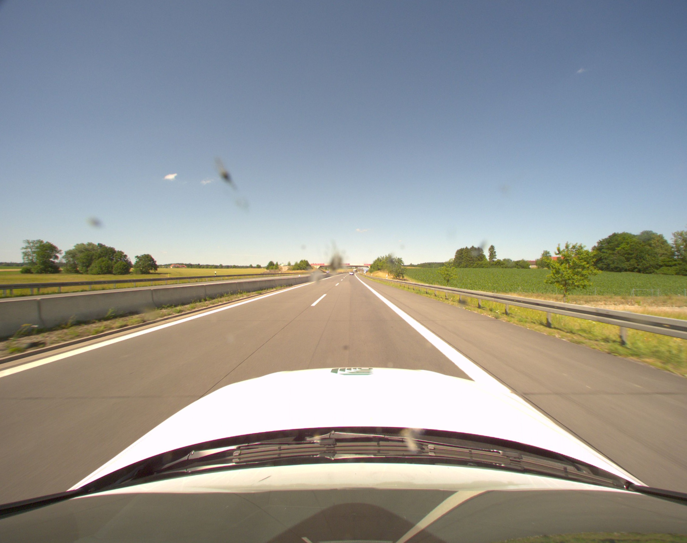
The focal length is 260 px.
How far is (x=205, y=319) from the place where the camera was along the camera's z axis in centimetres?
833

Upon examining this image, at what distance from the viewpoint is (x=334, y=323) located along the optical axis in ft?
25.4

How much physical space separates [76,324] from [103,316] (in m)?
0.85

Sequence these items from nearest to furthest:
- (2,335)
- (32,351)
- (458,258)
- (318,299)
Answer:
(32,351)
(2,335)
(318,299)
(458,258)

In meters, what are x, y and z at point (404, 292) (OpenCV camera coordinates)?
(4.16, 1.67, 19.02)

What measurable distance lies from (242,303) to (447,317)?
922 centimetres

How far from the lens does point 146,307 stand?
30.3ft

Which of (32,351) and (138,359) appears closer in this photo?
(138,359)

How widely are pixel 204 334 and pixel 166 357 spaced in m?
1.71

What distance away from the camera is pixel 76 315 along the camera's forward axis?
7.17m

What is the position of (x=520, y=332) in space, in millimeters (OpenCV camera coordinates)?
(4251, 1521, 6325)

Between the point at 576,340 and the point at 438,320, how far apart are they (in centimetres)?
315

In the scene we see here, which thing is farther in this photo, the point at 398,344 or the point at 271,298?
the point at 271,298

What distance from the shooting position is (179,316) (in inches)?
372

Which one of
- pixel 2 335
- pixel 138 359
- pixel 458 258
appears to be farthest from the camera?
pixel 458 258

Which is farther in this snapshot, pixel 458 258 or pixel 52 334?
pixel 458 258

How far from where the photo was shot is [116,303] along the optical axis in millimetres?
8464

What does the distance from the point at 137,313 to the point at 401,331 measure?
29.3 ft

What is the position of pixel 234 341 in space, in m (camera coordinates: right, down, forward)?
(-2.51, 1.55, 5.67)

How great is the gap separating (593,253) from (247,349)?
2233 centimetres

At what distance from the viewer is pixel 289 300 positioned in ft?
45.1

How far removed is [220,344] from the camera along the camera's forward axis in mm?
5499

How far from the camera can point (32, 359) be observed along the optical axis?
14.9 ft
